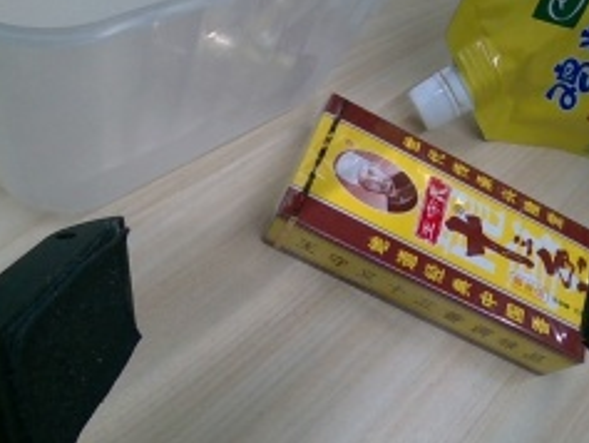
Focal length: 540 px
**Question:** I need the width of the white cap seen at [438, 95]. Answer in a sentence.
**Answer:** The width of the white cap seen at [438, 95] is 2.1 cm.

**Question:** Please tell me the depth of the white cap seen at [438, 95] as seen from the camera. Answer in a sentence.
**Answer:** Seen from the camera, the white cap seen at [438, 95] lies at a depth of 23.0 cm.

